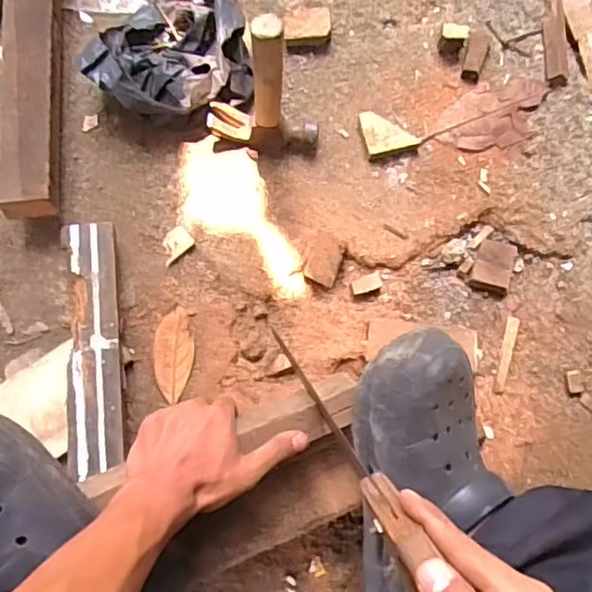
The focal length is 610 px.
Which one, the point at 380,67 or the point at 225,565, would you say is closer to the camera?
the point at 225,565

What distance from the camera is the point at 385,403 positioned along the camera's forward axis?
496 millimetres

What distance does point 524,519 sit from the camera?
0.495 metres

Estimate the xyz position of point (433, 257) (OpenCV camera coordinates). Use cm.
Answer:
(16.1, -4.5, 72.0)

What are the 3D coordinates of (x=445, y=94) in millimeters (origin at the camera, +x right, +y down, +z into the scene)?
(185, -249, 756)

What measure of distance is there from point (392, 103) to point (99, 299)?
0.420 m

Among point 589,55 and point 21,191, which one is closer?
point 21,191

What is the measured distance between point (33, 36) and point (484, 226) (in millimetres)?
571

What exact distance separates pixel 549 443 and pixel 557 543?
0.229 meters

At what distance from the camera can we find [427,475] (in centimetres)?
48.5

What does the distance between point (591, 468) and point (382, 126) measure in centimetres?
44.7

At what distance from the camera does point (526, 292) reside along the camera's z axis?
2.314ft

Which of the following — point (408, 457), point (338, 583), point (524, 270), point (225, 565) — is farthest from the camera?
point (524, 270)

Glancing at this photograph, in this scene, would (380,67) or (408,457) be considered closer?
(408,457)

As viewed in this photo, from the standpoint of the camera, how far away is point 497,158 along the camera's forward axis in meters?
0.737

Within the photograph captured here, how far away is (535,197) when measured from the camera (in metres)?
0.723

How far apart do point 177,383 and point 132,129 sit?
310mm

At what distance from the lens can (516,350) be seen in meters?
0.692

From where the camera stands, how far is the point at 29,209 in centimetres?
65.2

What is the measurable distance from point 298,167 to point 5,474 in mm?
465

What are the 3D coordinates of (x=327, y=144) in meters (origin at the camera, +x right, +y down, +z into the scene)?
(0.038, -0.183, 0.742)

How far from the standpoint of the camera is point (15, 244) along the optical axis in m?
0.708

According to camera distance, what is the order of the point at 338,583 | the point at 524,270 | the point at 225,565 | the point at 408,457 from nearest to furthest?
the point at 408,457 → the point at 225,565 → the point at 338,583 → the point at 524,270
